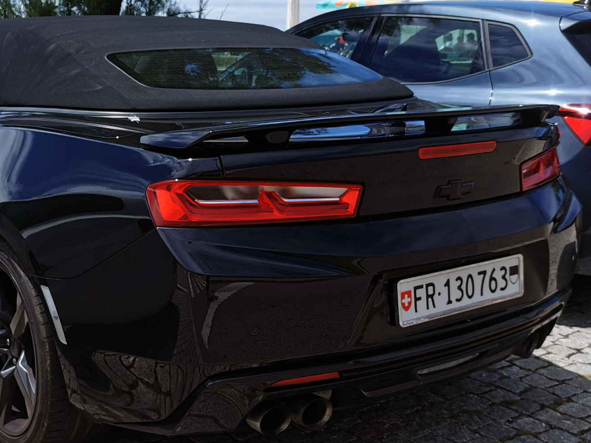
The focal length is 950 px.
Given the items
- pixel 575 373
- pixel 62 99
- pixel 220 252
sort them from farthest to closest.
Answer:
pixel 575 373 → pixel 62 99 → pixel 220 252

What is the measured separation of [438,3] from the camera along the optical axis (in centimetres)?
576

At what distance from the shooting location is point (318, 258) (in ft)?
8.66

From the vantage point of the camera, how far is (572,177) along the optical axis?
4.80m

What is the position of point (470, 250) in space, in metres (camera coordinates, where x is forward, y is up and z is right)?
(2.97, -0.09, 0.54)

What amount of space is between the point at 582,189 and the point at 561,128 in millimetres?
331

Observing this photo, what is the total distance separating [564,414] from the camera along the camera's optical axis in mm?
3843

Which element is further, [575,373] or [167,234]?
[575,373]

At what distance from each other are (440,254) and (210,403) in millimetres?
821

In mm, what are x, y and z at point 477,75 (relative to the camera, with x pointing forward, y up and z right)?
(5373, 806, 1003)

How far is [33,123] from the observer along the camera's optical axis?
3.21m

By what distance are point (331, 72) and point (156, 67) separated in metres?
0.76

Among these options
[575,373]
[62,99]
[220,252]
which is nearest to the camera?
[220,252]

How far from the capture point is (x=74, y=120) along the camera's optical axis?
3.14 m

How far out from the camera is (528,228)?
3.18 m

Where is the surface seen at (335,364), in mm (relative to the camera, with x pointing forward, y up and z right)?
(2720, -409, 113)

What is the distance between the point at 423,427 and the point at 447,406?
250mm

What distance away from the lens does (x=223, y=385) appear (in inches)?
103

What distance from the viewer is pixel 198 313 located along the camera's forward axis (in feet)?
8.43

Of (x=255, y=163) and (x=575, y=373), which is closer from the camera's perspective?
(x=255, y=163)

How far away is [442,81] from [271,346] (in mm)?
3227

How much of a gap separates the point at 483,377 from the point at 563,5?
234 centimetres

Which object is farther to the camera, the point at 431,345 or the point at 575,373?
the point at 575,373
